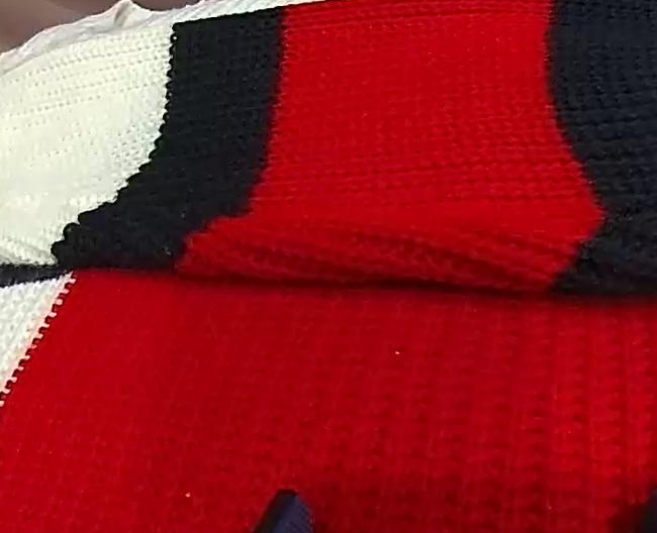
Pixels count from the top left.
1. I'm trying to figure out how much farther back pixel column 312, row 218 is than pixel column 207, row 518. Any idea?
2.1 inches.
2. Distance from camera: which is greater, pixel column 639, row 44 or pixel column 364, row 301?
Pixel column 639, row 44.
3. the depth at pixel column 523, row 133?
7.2 inches.
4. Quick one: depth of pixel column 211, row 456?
5.3 inches.
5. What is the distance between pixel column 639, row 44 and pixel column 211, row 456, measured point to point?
7.3 inches.
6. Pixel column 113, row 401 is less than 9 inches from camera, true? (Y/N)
Y.
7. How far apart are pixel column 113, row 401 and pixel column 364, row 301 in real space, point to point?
2.8 inches.
